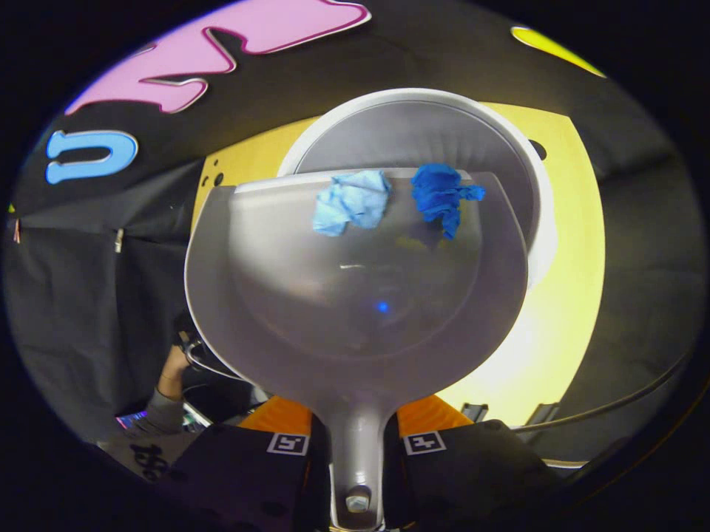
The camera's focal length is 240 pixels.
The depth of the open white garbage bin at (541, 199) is 12.8 centimeters.
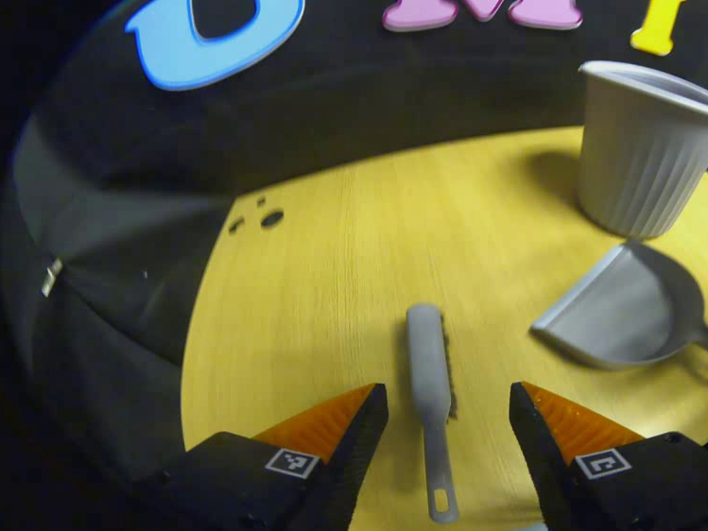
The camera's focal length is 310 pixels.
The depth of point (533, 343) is 21.8 centimeters.
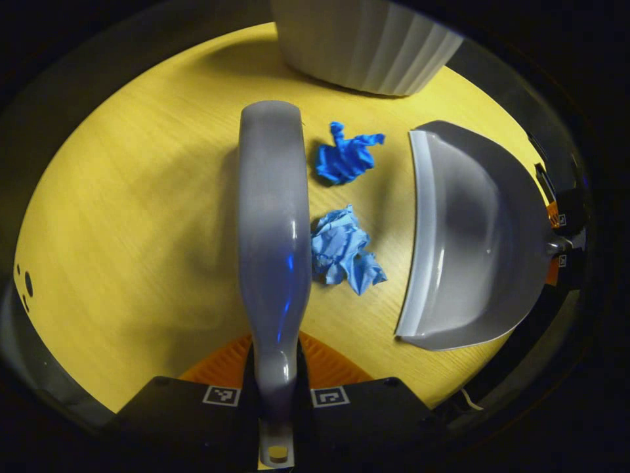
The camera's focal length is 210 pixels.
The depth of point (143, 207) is 12.2 centimeters.
